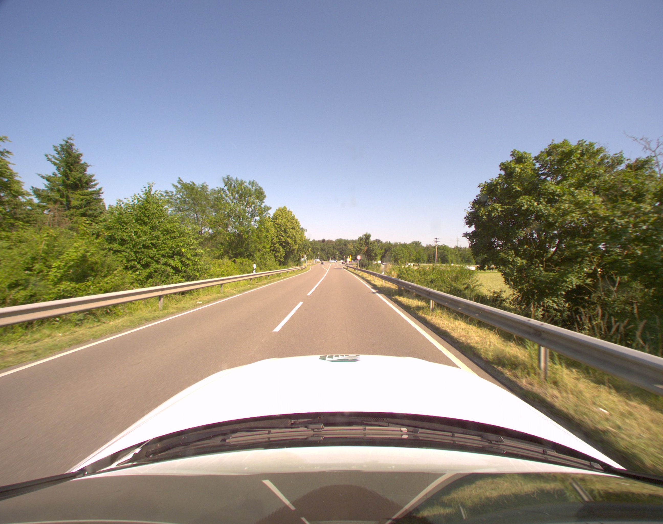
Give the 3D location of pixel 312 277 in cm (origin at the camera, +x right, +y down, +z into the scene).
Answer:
(-227, 164, 2371)

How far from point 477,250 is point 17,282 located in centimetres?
1378

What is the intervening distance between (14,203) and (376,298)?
1123 inches

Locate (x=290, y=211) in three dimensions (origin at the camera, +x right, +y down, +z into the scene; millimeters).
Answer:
(-7140, -7529, 39025)

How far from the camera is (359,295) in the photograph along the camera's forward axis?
1114 centimetres

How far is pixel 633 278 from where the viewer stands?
207 inches

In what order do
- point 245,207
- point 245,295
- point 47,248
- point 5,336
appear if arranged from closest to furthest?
1. point 5,336
2. point 47,248
3. point 245,295
4. point 245,207

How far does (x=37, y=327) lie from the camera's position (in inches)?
232

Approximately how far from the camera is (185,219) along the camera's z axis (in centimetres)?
1449

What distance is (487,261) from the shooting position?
9.66 meters

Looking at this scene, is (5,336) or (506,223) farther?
(506,223)

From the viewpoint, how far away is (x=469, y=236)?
1137cm

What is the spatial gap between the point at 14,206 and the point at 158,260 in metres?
19.2

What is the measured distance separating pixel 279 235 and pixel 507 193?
102ft

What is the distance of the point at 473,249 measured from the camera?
33.6 feet

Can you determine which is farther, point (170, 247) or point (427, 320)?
point (170, 247)

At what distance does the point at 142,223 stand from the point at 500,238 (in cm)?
1449

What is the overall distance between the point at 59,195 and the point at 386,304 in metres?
36.2

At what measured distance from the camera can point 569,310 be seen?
8621mm

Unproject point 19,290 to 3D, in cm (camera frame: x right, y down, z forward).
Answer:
(-724, 67, 567)

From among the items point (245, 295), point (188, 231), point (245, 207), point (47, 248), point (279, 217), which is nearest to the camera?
point (47, 248)

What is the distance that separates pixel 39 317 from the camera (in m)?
4.53

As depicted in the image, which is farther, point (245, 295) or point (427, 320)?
point (245, 295)
